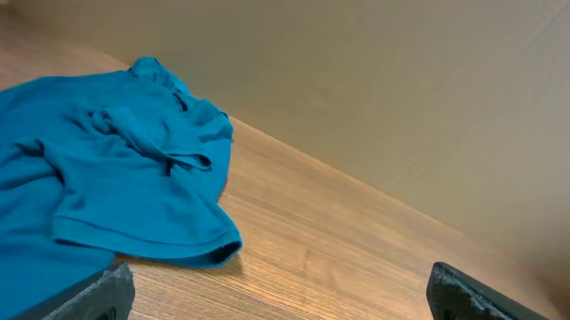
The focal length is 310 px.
Question: How far to go forward till I'm level with the garment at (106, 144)? A rough figure will do.
Answer: Approximately 0.24 m.

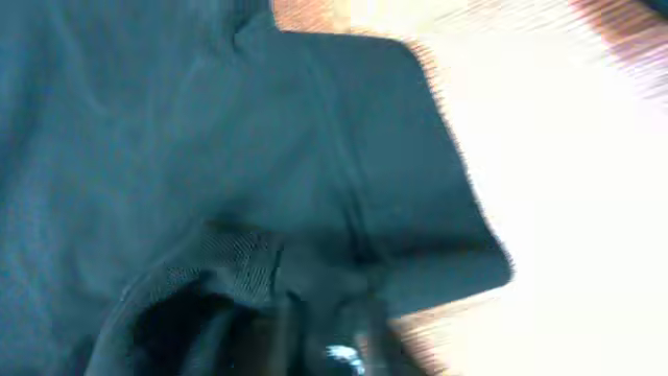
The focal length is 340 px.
Question: How far to go forward till I'm level with the black garment at (191, 118)? A rough figure will do.
Answer: Approximately 0.12 m.

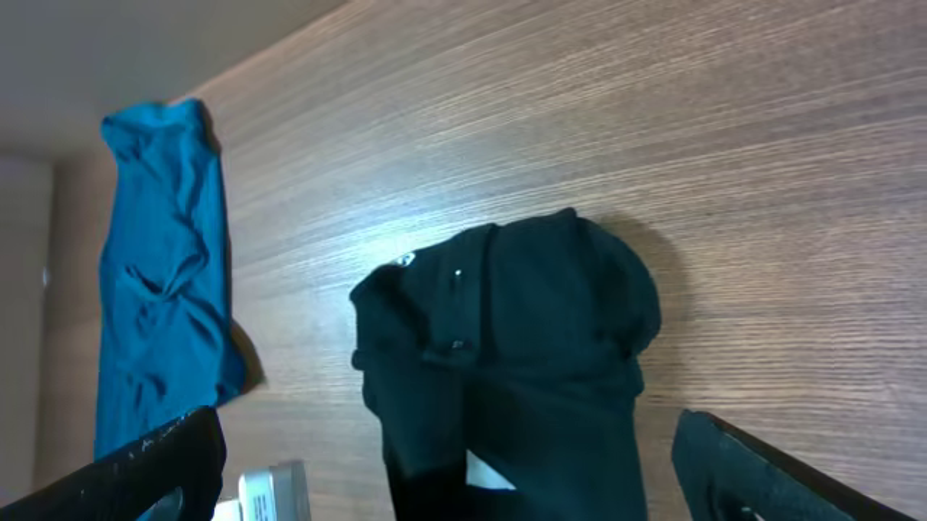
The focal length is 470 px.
Question: How far to go forward till I'm level with the black garment at (507, 326)? A rough figure will do.
Answer: Approximately 0.17 m.

